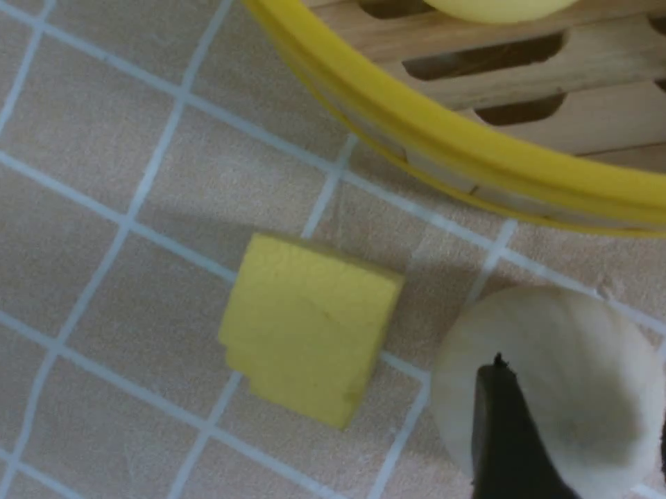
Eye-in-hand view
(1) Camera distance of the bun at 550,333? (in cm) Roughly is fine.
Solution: 13
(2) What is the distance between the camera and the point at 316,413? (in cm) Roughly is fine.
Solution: 14
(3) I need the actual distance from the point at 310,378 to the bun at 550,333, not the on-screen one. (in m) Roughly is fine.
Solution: 0.05
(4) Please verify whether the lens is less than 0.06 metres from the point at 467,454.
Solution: no
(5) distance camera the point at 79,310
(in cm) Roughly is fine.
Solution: 19
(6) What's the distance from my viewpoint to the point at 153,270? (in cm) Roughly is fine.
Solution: 19
